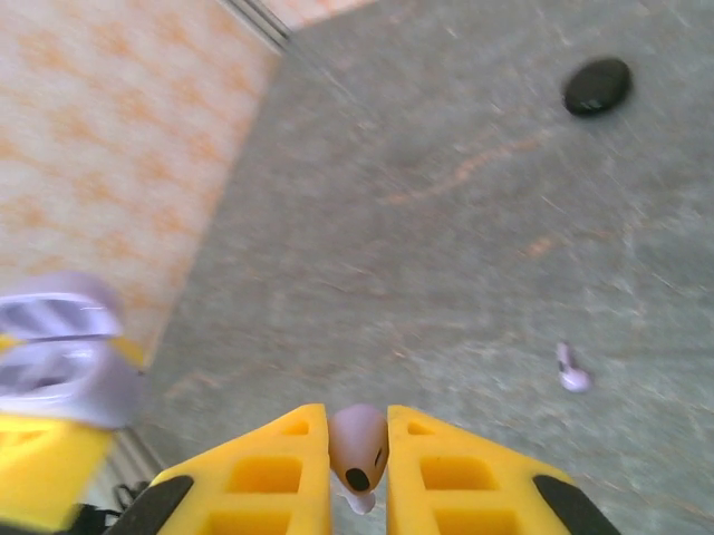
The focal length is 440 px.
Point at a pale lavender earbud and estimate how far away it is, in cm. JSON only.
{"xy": [359, 451], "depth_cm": 8.3}
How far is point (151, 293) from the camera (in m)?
0.75
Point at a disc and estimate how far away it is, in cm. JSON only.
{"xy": [597, 86], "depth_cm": 33.6}
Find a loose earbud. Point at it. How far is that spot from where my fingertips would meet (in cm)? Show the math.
Where the fingertips would meet: pixel (363, 427), depth ≈ 9.3 cm
Loose earbud: pixel (572, 373), depth ≈ 28.3 cm
Forward = object depth - fingertip depth = 28.3 - 9.3 = 19.0 cm
Right of the fingertips ≈ 13.8 cm
Down from the fingertips ≈ 3.7 cm
Total distance = √(forward² + right² + down²) = √(19.0² + 13.8² + 3.7²) = 23.8 cm
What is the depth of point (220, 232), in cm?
67.9
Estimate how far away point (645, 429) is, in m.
0.26
